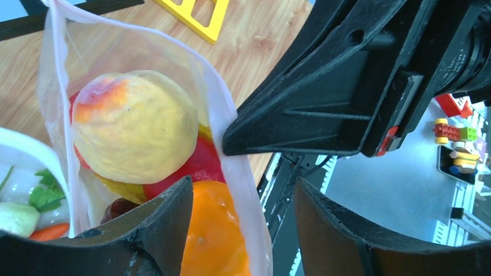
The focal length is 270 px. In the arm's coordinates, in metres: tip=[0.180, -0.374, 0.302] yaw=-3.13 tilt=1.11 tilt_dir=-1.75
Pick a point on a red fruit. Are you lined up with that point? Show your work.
Red fruit: at (202, 167)
Going straight down, the gripper lands at: (243, 182)
Offset right in the image ≈ -0.016 m
Offset up in the image ≈ 0.011 m
Image right, in the arm's axes = (cos(yaw), sin(yaw)) = (cos(-3.13), sin(-3.13)) = (-1.000, -0.012)
Image up, in the arm's axes = (-sin(yaw), cos(yaw)) = (0.012, -1.000)
Move = offset right · image right + offset up · image up = -0.016 · (-1.000, -0.012) + 0.011 · (0.012, -1.000) = (0.016, -0.011) m
New position = tip + move = (0.180, -0.374) + (0.016, -0.011) = (0.196, -0.385) m
Length of the move = √(0.016² + (-0.011)²) = 0.019 m
Lined up (within 0.02 m)? 0.019 < 0.02, so yes
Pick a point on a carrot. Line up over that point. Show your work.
Carrot: at (51, 233)
Going straight down, the gripper lands at: (243, 182)
Offset right in the image ≈ -0.154 m
Offset up in the image ≈ -0.053 m
Image right, in the arm's axes = (cos(yaw), sin(yaw)) = (cos(-3.13), sin(-3.13)) = (-1.000, -0.012)
Image up, in the arm's axes = (-sin(yaw), cos(yaw)) = (0.012, -1.000)
Move = offset right · image right + offset up · image up = -0.154 · (-1.000, -0.012) + (-0.053) · (0.012, -1.000) = (0.153, 0.055) m
New position = tip + move = (0.180, -0.374) + (0.153, 0.055) = (0.333, -0.319) m
Length of the move = √(0.153² + 0.055²) = 0.163 m
Lined up before the move (within 0.02 m)? 0.163 ≥ 0.02, so no
